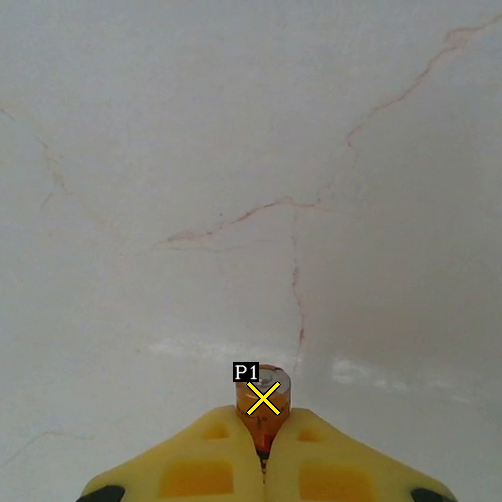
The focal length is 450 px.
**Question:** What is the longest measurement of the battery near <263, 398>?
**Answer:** 1.7 cm

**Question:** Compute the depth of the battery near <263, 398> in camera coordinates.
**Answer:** 8.2 cm

